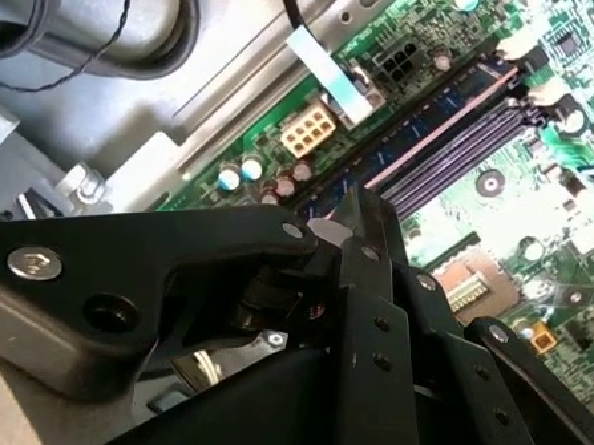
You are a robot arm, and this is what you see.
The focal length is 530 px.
Q1. distance camera the spot at pixel [471, 19]
A1. 18.0 cm

Q2. Quick one: depth of the spot at pixel [194, 33]?
A2. 19.3 cm

Q3. If I'm looking through this camera, how far away is the spot at pixel [404, 114]?
A3. 18.9 cm

Q4. How far away from the viewer does the spot at pixel [113, 393] sit?
A4. 7.1 cm

Q5. Give the depth of the spot at pixel [574, 432] relative to the camera.
A5. 9.0 cm

